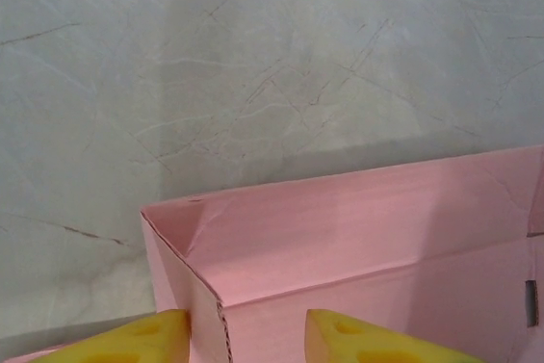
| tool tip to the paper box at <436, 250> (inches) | 3.4 |
